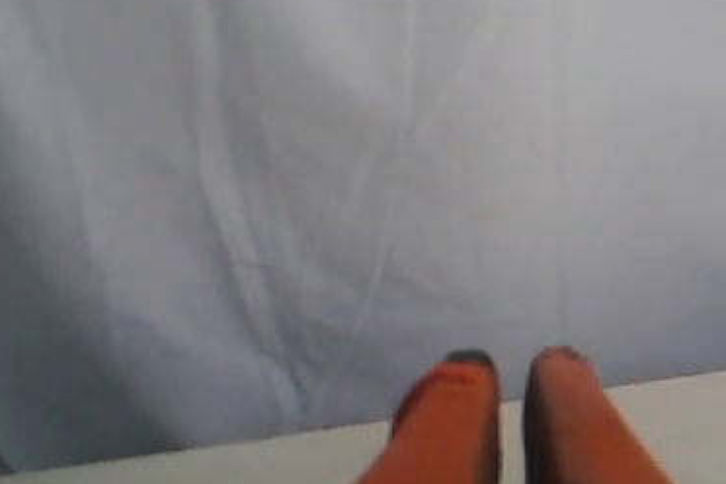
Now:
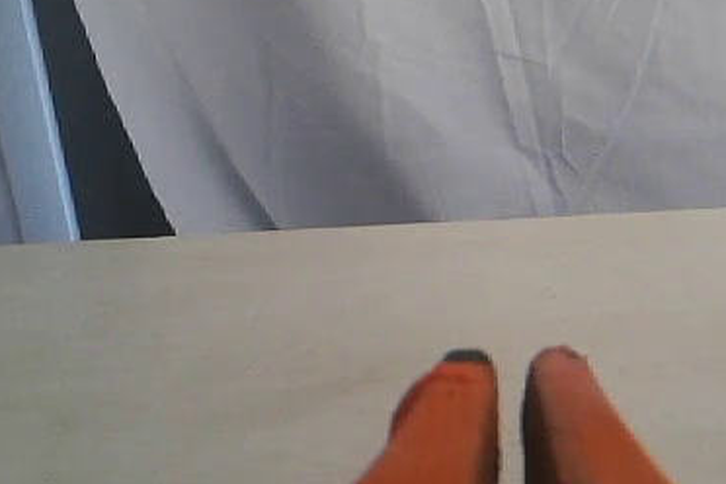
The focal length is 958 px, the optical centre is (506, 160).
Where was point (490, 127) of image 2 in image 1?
[228, 334]
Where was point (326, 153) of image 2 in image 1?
[49, 375]
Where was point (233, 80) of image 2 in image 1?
out of view
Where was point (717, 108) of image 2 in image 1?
[450, 299]
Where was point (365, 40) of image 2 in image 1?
[91, 259]
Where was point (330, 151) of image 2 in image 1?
[54, 373]
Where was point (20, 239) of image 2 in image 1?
out of view
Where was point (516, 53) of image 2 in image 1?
[252, 261]
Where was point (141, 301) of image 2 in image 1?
out of view
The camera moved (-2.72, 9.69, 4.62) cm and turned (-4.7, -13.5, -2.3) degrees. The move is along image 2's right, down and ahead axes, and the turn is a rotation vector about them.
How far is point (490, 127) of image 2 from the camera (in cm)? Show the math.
Match in image 1: (228, 334)
Lens distortion: small
Corrected for the turn = (228, 334) rotated by (4.7, 13.5, 2.3) degrees = (458, 242)
Disparity in y = 242 - 127 = 115 px
Pixels from centre = 242 - 160 = 82 px
Depth = (focal length * move down - pixels from centre * move ahead) / disparity = (958 * 9.69 - 82 * 4.62) / 115 = (9283.02 - 378.84) / 115 = 8904.18 / 115 = 77.4 cm
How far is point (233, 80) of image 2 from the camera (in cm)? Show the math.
Match in image 1: out of view, so can't triangulate
Depth by eye ≈ 76.2 cm
